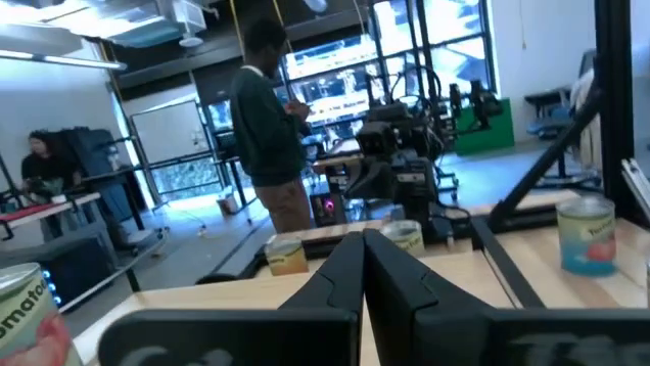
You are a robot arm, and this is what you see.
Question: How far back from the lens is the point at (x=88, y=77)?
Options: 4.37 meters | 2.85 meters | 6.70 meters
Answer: 4.37 meters

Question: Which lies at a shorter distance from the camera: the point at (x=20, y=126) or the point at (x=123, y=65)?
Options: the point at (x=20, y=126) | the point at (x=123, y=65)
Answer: the point at (x=20, y=126)

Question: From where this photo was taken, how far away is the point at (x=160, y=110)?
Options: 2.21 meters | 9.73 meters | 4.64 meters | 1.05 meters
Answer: 4.64 meters

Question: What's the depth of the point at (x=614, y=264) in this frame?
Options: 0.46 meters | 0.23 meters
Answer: 0.46 meters

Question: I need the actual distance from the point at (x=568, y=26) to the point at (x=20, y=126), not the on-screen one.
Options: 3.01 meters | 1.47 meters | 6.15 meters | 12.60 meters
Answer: 6.15 meters

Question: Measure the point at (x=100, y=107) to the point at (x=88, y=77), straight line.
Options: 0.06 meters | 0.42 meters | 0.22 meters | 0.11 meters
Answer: 0.42 meters

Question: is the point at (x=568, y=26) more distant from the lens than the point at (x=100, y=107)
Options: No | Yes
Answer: No

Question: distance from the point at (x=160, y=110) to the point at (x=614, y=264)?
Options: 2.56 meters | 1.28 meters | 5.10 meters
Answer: 5.10 meters

